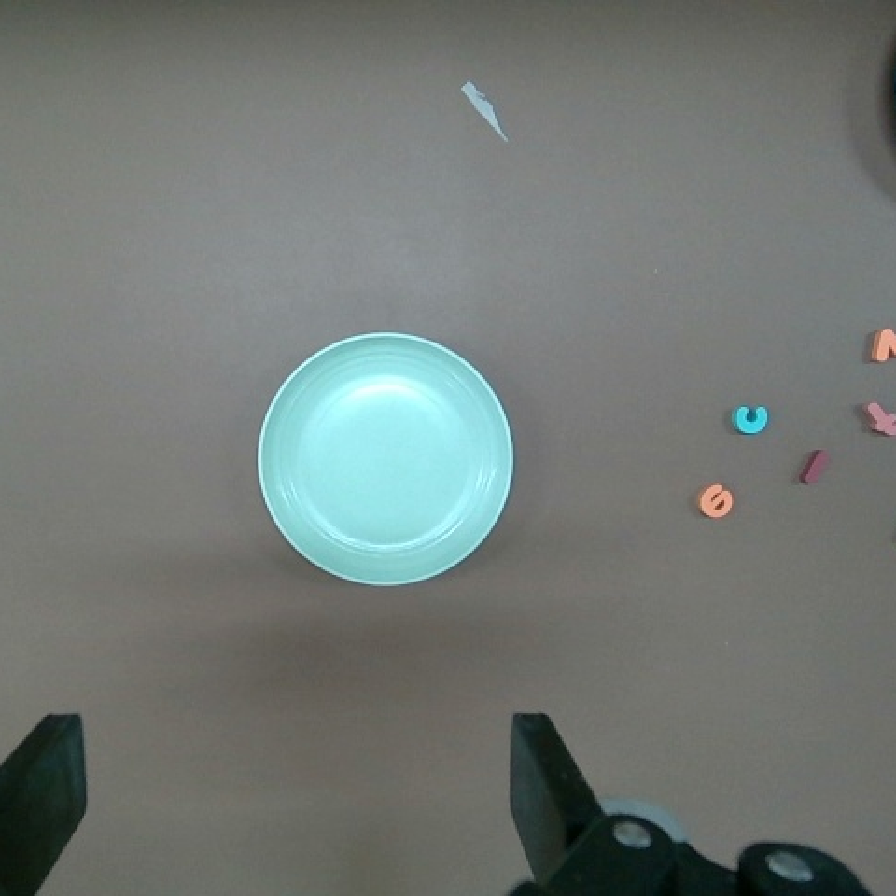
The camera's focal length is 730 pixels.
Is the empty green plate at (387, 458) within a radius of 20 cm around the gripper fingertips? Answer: nope
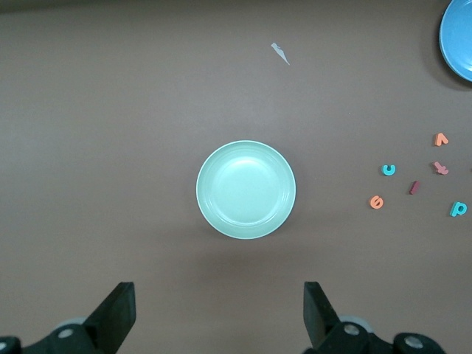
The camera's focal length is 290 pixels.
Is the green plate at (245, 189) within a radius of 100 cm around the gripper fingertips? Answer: yep
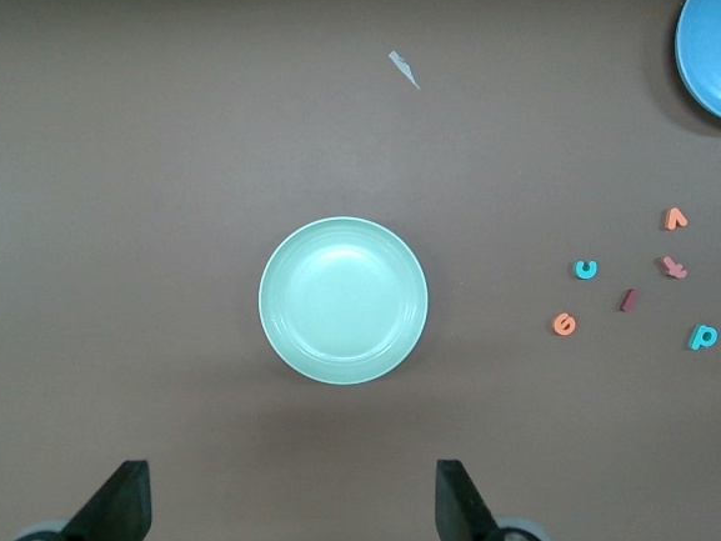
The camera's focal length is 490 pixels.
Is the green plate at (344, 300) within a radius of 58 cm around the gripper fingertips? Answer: yep
